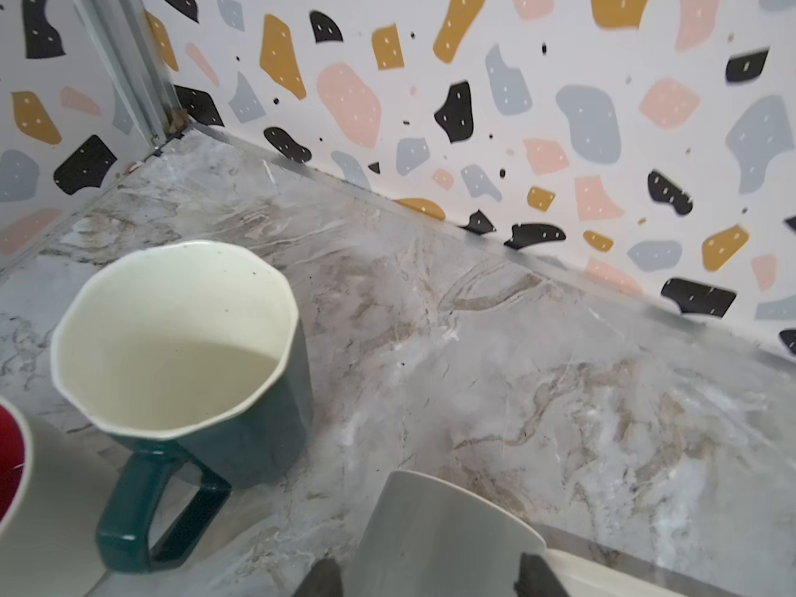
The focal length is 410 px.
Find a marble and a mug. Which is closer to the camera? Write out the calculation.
Marble: pixel (718, 467), depth ≈ 27.8 cm
Mug: pixel (180, 349), depth ≈ 19.7 cm
Compare the depths: 19.7 < 27.8
Closer: mug
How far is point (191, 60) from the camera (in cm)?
34.9
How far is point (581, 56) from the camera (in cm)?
25.5
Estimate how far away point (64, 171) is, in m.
0.349
